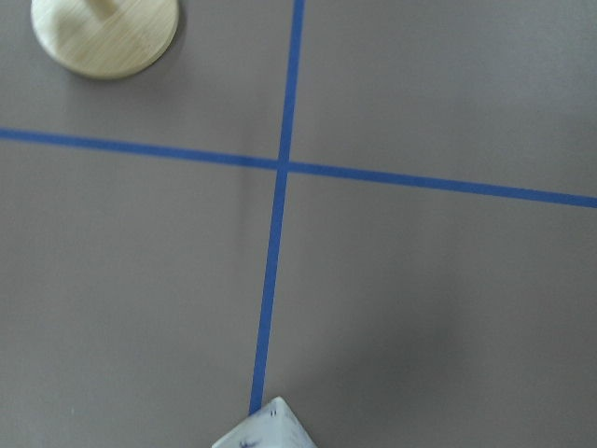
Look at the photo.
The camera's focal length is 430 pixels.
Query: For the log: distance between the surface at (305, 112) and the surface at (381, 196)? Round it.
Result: 10 centimeters.
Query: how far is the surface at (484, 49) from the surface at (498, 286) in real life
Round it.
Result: 22 centimeters.
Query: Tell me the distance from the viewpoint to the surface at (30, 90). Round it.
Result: 38 centimeters.
